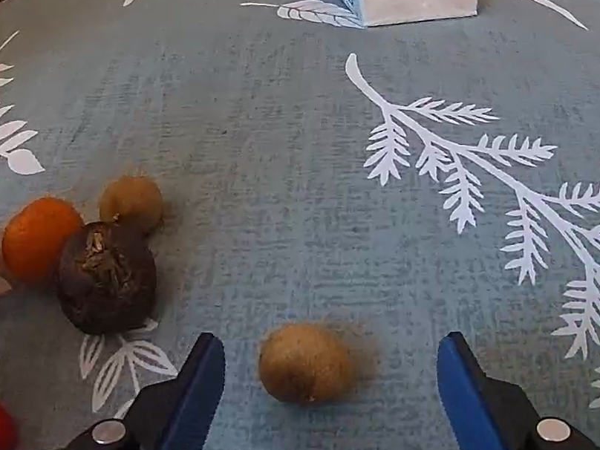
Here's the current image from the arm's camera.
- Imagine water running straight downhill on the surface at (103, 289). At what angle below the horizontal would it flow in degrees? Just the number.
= 44
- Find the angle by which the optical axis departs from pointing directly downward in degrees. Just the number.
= 40
